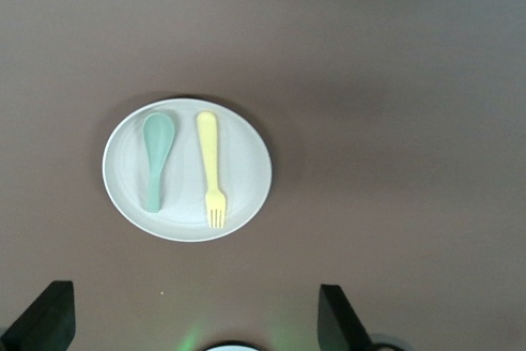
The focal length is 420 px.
Q: lateral offset of the spoon from the end effector's fingertips. (Unit: millimetres)
Answer: Left: 63 mm.
gripper axis vs the plate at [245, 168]: inside 21 mm?
Answer: Nope.
which way in the cam pic up or down so the jaws face the spoon
Answer: Up.
if the hand moves 200 mm straight ahead, does it still fall short of the fork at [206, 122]
Answer: Yep.
How far is the spoon beyond where the jaws currently end, along the gripper axis, in millimetres?
Answer: Around 315 mm.
Is it an upward or downward move in the gripper's image to point at the fork?
Answer: Up.
